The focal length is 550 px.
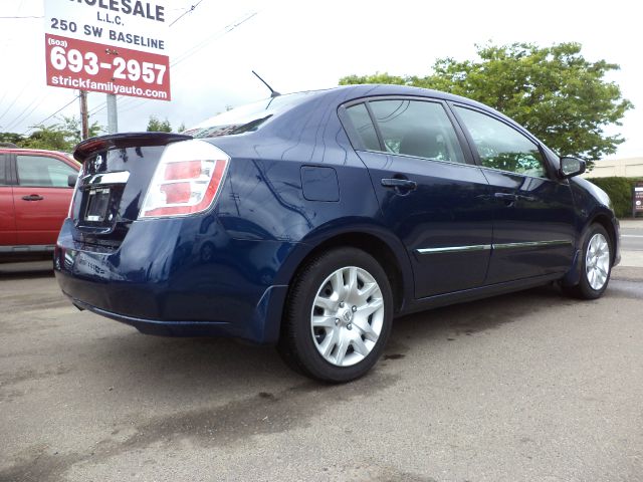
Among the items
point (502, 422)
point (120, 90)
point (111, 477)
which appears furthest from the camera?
point (120, 90)

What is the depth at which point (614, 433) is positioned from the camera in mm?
2260

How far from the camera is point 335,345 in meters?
2.78

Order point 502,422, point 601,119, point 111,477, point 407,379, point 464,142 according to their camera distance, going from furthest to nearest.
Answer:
point 601,119 → point 464,142 → point 407,379 → point 502,422 → point 111,477

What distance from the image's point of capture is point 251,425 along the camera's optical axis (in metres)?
2.38

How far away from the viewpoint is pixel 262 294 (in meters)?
2.51

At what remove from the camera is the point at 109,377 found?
301 cm

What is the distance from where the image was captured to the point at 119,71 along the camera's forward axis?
41.9 feet

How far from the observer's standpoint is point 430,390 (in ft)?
9.07

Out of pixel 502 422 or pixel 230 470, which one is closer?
pixel 230 470

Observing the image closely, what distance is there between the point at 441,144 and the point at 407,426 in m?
1.88

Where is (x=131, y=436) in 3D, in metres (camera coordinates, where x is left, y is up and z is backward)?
(0.80, -0.82, -2.29)

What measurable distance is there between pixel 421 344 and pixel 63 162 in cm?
556

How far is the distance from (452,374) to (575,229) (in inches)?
85.0

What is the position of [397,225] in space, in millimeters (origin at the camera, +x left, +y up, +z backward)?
(-416, 85, -3000)

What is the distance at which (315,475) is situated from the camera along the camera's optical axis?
1967 mm

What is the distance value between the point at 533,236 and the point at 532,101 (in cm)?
2258

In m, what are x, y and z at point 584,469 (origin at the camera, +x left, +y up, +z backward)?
(-0.95, -0.83, -1.98)

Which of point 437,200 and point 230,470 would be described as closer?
point 230,470

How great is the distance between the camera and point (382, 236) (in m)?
2.94

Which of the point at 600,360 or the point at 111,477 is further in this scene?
the point at 600,360

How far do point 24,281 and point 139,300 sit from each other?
5.13m

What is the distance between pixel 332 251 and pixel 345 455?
1.01m
